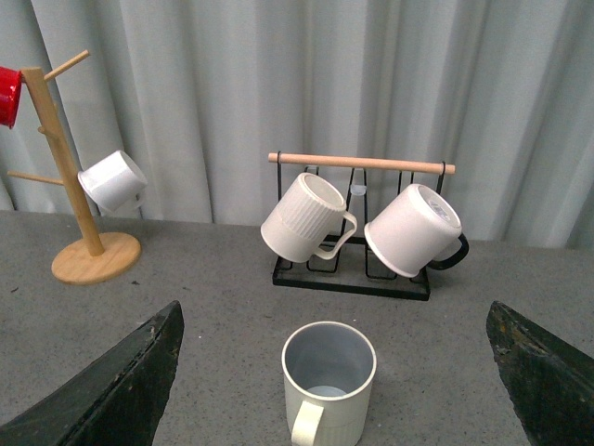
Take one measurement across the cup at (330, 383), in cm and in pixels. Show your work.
Real span ≈ 7.3 cm
Edges: (284, 383), (372, 383)
Apparent span = 372 - 284 = 88 px
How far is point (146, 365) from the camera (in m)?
0.078
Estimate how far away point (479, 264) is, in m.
0.592
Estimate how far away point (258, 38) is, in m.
0.519
